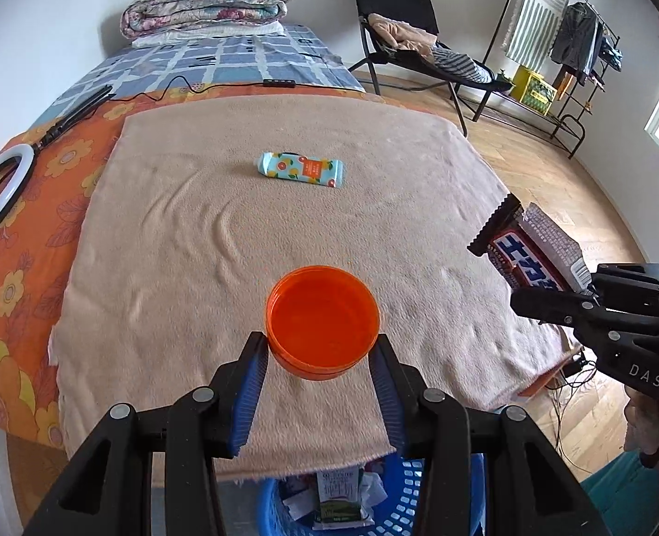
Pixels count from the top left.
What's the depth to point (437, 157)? ~43 cm.
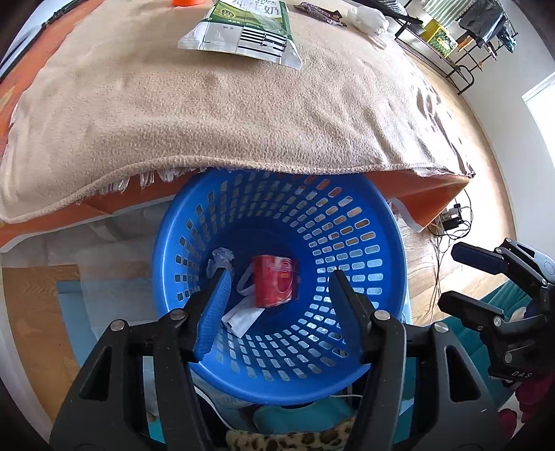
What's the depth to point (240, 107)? ~12 cm.
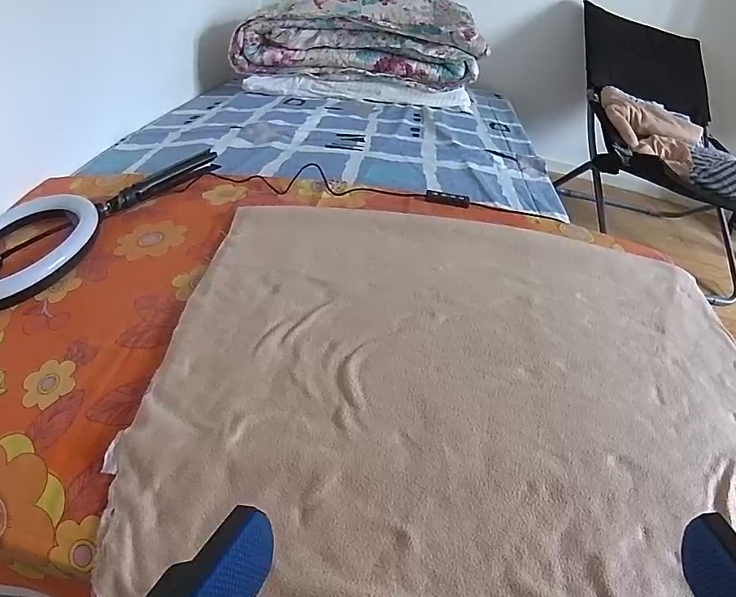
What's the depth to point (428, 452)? ~36 cm.
